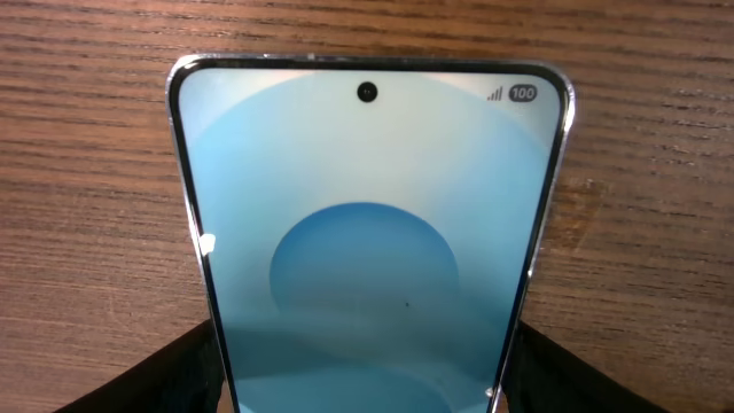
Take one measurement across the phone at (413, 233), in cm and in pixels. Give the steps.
Real size: about 7.3 cm
Edge pixels: (192, 233), (540, 233)
Apparent size = 540 - 192 = 348 px
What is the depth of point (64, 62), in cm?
7.8
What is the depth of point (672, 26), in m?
0.067
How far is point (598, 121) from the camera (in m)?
0.074
